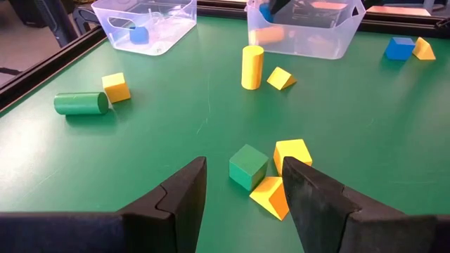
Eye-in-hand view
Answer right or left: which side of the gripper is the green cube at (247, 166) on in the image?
Right
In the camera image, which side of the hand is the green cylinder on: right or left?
Left
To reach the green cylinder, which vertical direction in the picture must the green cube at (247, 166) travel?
Up
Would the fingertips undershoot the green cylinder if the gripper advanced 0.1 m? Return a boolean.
True
